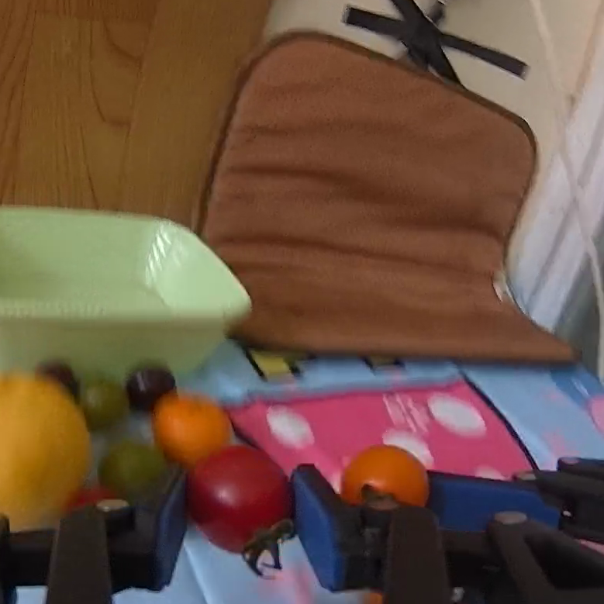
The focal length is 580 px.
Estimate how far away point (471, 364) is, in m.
0.437
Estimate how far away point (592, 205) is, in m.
0.567
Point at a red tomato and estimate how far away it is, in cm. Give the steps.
Pixel: (237, 495)
Opposite edges: (195, 524), (278, 465)
Apparent size = sqrt((278 - 195)^2 + (524 - 465)^2) = 102 px
Physical size: about 2.7 cm
Depth = focal length * physical size / apparent size = 580 * 2.7 / 102 = 15.4 cm
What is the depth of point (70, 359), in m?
0.290
